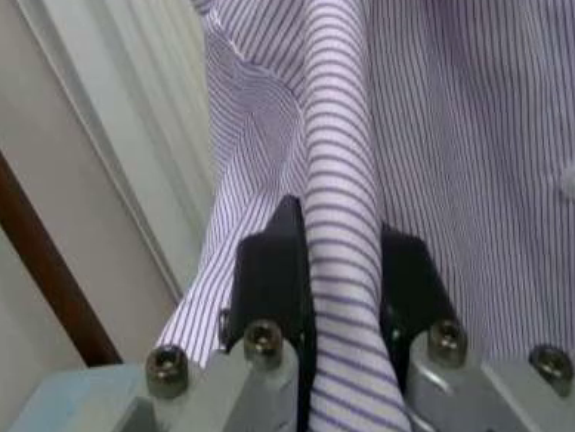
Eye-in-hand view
Question: Distance of the surface at column 141, row 203 from the lens?
(A) 58.7cm (B) 113.2cm (C) 30.4cm (D) 218.4cm
Answer: B

Question: How far from the camera would you say the surface at column 185, row 167 is?
(A) 165.2cm (B) 115.5cm (C) 236.4cm
Answer: B

Question: Distance, the surface at column 198, row 218 to the surface at column 185, row 167?
(A) 4.6cm (B) 9.9cm
Answer: B

Question: What's the z-distance of the surface at column 198, row 218 from the camera?
(A) 187.8cm (B) 118.4cm
Answer: B

Question: How far is the surface at column 141, row 203 located from the surface at column 356, row 88?
(A) 106.2cm (B) 465.8cm (C) 222.4cm
Answer: A

Question: The surface at column 356, row 88 is how far from the camera?
(A) 13.7cm (B) 19.5cm (C) 9.6cm
Answer: A

